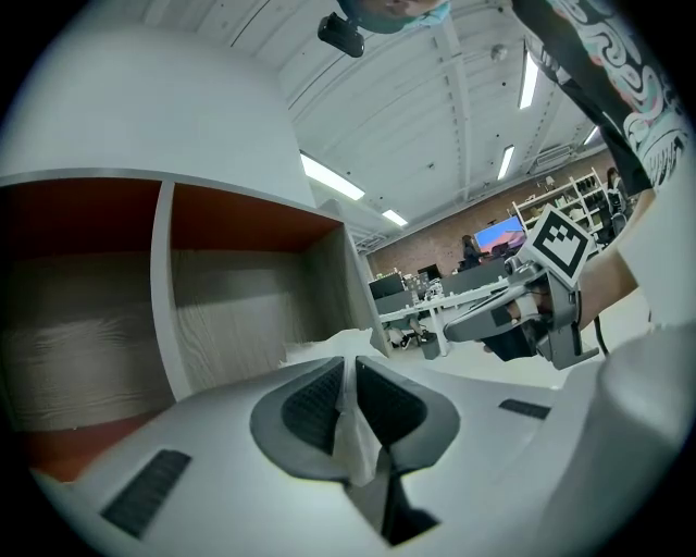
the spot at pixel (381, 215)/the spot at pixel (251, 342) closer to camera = The spot at pixel (251, 342).
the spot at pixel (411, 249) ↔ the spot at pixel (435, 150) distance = 2.41 m.
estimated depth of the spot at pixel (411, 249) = 4.08 m.
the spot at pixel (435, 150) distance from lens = 2.08 m.
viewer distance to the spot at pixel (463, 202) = 3.59 m.
